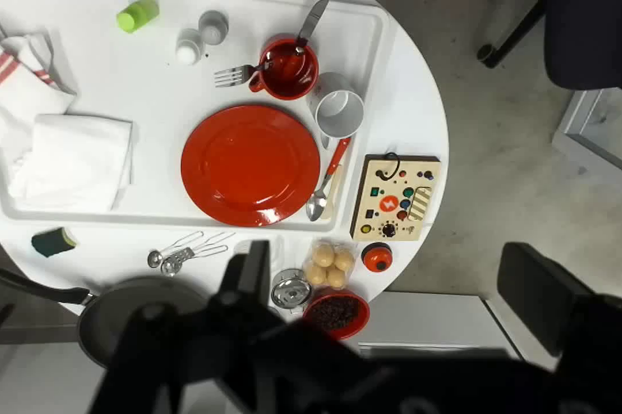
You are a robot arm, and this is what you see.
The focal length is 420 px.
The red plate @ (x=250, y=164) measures 25 centimetres across.
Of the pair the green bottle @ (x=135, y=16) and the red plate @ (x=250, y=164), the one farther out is the red plate.
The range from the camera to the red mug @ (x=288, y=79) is 68 centimetres.
